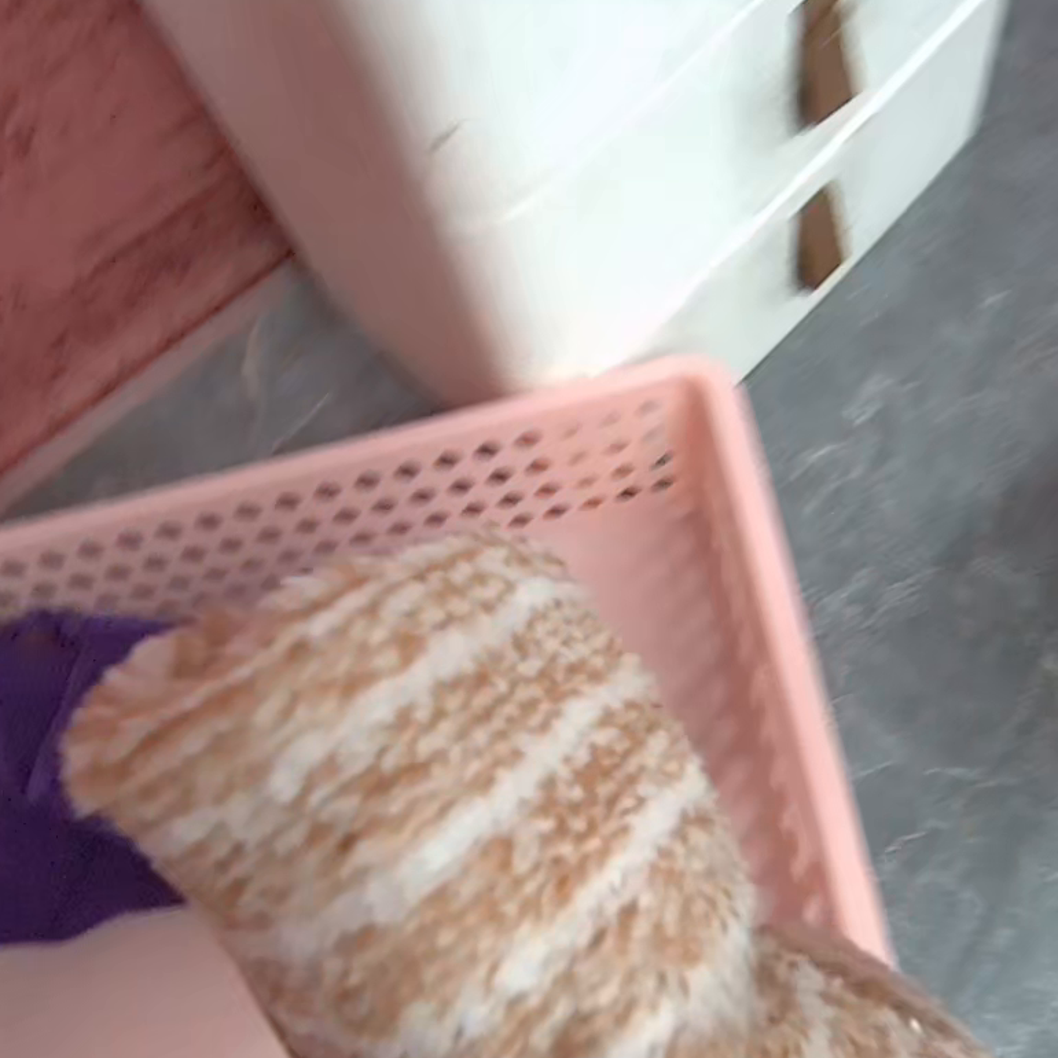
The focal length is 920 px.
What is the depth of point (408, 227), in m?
0.278
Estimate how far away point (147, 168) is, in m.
0.402
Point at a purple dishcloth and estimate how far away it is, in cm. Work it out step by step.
Position in the image: (47, 873)
Endpoints: (8, 623), (42, 941)
Size in pixels = √((42 - 8)² + (941 - 623)²) = 320 px
Actual size ≈ 11.0 cm
Distance = focal length × actual size / size in pixels = 920 × 11.0 / 320 = 31.6 cm
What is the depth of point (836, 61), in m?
0.298
